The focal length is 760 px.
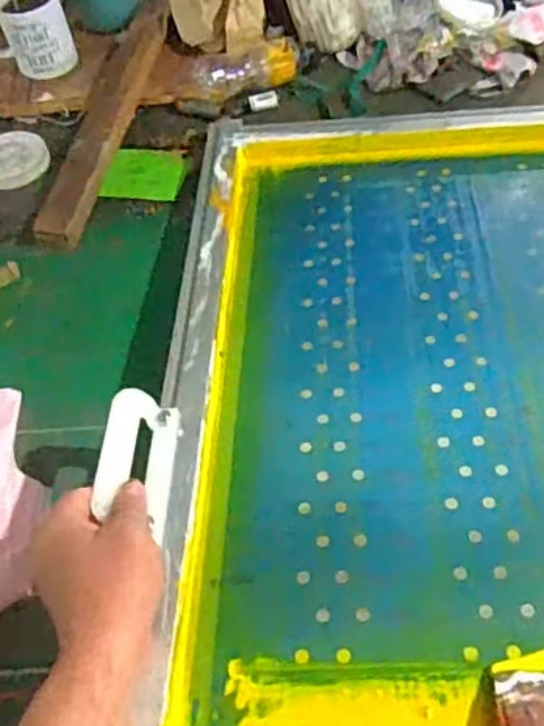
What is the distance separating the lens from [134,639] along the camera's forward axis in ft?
1.562

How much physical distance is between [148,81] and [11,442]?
54.5cm

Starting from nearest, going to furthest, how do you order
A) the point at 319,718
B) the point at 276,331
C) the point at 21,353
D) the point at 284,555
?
the point at 319,718
the point at 284,555
the point at 276,331
the point at 21,353

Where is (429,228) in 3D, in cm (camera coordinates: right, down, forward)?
(16.8, -14.4, 80.4)

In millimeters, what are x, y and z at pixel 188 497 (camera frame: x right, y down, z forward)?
(-63, 103, 594)

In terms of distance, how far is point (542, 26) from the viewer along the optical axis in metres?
1.018

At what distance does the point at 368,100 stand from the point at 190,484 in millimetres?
638

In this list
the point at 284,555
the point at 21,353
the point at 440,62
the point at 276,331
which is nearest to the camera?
the point at 284,555

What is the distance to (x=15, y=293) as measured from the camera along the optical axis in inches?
33.31

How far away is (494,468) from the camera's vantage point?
59.9 cm

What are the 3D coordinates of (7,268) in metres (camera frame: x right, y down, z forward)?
(-0.294, -0.105, 0.862)

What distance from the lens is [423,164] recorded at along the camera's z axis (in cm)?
89.5

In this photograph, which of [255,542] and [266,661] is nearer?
[266,661]

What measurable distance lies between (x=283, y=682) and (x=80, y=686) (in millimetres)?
145

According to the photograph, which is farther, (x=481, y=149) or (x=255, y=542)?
(x=481, y=149)

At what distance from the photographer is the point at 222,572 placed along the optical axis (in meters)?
0.573

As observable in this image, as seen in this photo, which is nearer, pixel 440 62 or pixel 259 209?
pixel 259 209

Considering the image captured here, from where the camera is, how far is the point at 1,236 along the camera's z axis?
2.922 ft

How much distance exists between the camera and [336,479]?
2.008 feet

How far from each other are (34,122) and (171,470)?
2.069ft

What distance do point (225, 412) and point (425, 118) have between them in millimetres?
464

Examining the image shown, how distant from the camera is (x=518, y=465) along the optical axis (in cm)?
59.9

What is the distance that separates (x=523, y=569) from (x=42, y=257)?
1.994ft
